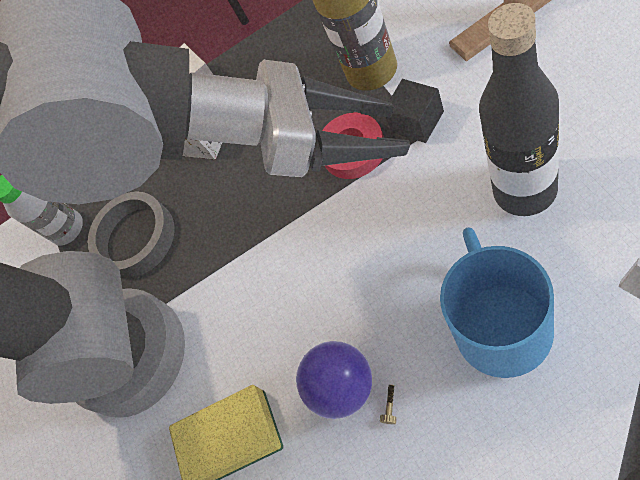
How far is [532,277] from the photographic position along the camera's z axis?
1.764 feet

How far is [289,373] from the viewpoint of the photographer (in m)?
0.627

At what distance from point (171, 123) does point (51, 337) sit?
0.795 feet

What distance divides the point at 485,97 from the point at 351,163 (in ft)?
0.663

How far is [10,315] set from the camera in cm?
51.1

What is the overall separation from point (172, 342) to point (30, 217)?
0.744 ft

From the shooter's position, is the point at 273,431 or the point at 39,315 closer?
the point at 39,315

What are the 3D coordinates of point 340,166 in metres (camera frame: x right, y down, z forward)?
(0.021, -0.076, 0.682)

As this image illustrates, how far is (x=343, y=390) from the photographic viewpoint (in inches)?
21.38

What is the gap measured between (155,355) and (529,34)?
43.9 centimetres

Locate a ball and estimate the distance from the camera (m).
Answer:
(334,379), 0.543 m

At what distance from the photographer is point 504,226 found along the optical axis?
2.038 ft

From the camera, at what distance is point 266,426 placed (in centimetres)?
58.3

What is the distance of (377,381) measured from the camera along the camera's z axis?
597 mm

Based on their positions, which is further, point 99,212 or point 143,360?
point 99,212

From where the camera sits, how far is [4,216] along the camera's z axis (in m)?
2.165

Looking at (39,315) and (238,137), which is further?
(39,315)

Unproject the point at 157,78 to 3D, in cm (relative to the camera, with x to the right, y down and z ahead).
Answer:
(-10.0, -9.9, 40.4)
